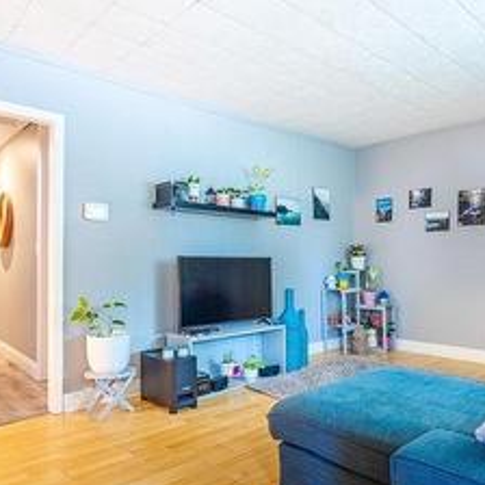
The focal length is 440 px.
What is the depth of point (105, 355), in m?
2.992
